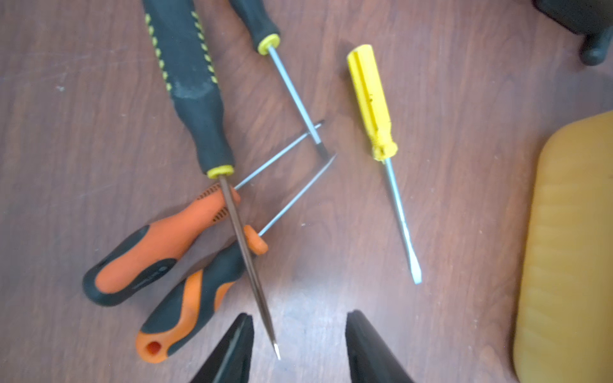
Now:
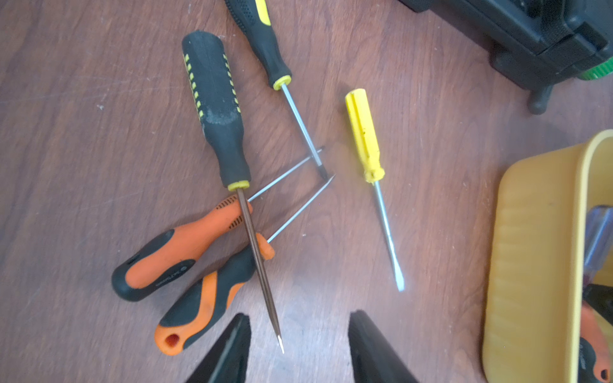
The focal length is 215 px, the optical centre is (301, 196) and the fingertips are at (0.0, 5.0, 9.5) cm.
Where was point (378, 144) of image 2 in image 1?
[389, 114]
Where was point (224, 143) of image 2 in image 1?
[198, 122]
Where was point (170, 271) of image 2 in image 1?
[146, 273]
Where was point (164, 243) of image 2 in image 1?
[136, 241]
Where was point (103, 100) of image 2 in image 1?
[63, 80]
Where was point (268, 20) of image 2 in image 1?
out of view
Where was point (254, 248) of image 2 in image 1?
[242, 243]
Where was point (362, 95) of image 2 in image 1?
[367, 53]
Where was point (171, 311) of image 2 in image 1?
[152, 316]
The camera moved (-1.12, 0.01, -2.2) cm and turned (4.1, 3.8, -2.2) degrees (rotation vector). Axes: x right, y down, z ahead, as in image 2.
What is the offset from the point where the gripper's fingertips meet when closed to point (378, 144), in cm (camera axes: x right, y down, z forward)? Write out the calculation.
Match in image 1: (389, 114)
Lens distortion: small
Without the rotation = (389, 114) rotated by (-4.1, -3.8, 2.2) degrees = (374, 136)
Shift in y = 136 - 144 = -8 px, too small to triangulate
Depth ≈ 18.7 cm
Right of the camera ≈ 6.7 cm
Down from the camera ≈ -4.2 cm
Offset = (right, down, depth) - fingertips = (6.7, -4.2, 18.7) - (0.0, 5.0, 9.5) = (6.7, -9.2, 9.2) cm
Would closing now pinch that exact spot? no
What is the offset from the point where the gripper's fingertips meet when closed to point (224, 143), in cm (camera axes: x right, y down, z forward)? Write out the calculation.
Match in image 1: (198, 122)
Lens distortion: small
Without the rotation = (198, 122) rotated by (-4.1, -3.8, 2.2) degrees = (185, 132)
Shift in x = 185 - 224 = -39 px
Pixels from centre = 185 - 301 = -116 px
Depth = (focal length · move right - pixels from centre · move ahead) / shift = (215 · (-1.12) - (-116) · (-2.2)) / (-39) = (-240.8 - 255.2) / (-39) = -496 / (-39) = 12.7 cm
Right of the camera ≈ -4.6 cm
Down from the camera ≈ -2.9 cm
Offset = (right, down, depth) - fingertips = (-4.6, -2.9, 12.7) - (0.0, 5.0, 9.5) = (-4.6, -7.9, 3.2) cm
Would closing now pinch that exact spot? no
